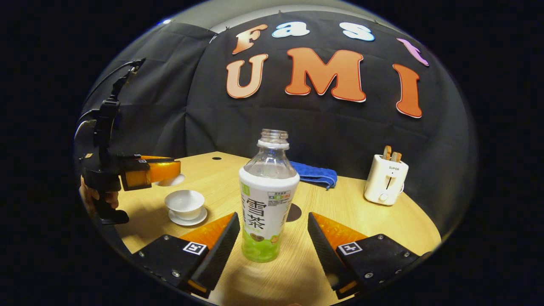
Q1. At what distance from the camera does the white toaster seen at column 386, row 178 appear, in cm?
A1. Approximately 28.7 cm.

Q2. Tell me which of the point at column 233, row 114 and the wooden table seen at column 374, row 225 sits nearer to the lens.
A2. The wooden table seen at column 374, row 225 is nearer the lens.

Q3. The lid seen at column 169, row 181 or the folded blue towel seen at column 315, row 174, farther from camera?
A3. I'd go with the folded blue towel.

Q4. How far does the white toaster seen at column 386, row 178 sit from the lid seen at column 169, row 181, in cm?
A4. Roughly 51.4 cm.

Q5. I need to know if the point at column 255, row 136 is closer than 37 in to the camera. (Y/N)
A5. Y

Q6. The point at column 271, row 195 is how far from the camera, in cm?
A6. It's roughly 11.1 cm from the lens.

